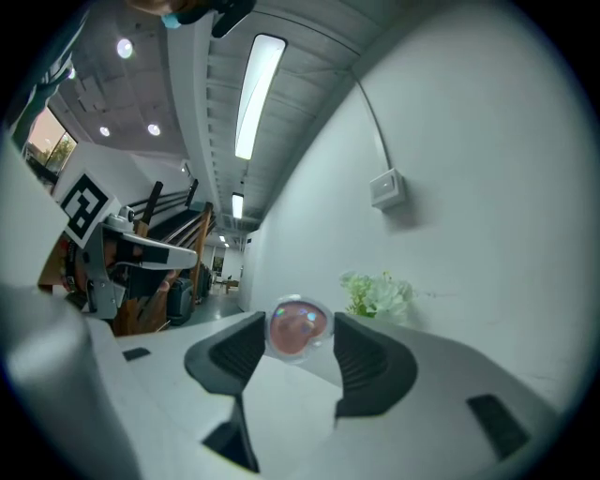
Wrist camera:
Can you measure the point at (241, 159) to the point at (219, 190), in centimeters? Number only.
121.8

In this picture, how far from the camera is the point at (241, 159), in centimeters? Number only.
181.6

What's the 3D distance the point at (310, 138) to the point at (337, 182), in centimeters? Number only.
86.1

What distance separates the point at (310, 138) from the camera, in centimeters? Number only.
115.0

please estimate depth for the point at (337, 182)
Use centimeters. Number only.
64.1

From the camera, how far is the point at (219, 190), in centimeters? Number only.
267.1

